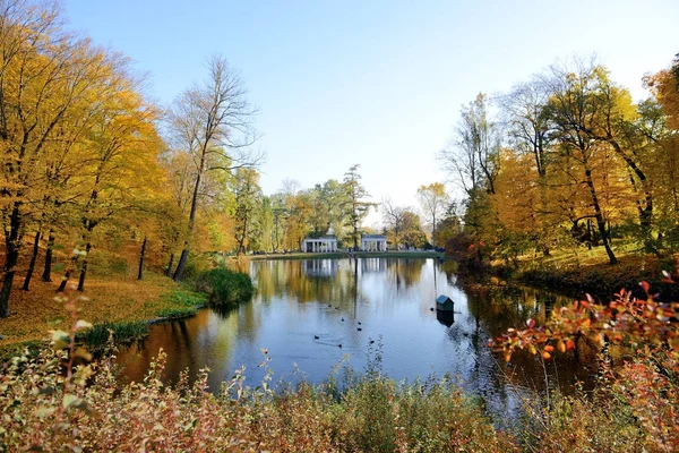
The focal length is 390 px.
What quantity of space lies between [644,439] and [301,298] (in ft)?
58.5

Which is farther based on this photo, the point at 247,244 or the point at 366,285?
the point at 247,244

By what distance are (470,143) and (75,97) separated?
24837 mm

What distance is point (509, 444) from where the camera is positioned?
4.02m

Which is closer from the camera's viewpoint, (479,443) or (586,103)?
(479,443)

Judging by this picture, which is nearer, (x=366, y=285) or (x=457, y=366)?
(x=457, y=366)

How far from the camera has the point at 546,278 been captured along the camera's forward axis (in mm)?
22094

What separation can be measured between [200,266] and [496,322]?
17.4 metres

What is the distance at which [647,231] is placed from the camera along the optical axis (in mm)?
14898

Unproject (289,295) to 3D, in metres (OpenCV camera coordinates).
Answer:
(-2.81, 3.81, 21.69)

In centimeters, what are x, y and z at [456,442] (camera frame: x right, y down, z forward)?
(116, 214, 387)

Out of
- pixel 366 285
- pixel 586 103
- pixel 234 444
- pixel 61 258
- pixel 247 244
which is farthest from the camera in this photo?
pixel 247 244

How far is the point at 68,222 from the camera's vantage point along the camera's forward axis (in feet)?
36.0

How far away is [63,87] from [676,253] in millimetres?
21543

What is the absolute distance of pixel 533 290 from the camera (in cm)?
2011

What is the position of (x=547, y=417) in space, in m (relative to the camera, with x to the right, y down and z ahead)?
(2.26, 2.08, 4.24)

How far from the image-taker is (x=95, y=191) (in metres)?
13.5

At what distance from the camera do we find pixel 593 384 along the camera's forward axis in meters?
8.02

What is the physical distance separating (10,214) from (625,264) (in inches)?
920

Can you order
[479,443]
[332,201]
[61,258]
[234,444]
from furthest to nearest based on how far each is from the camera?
[332,201]
[61,258]
[479,443]
[234,444]

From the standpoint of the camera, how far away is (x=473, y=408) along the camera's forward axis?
6.14 meters

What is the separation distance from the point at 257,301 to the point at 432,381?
12.8m

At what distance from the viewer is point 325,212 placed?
236 ft
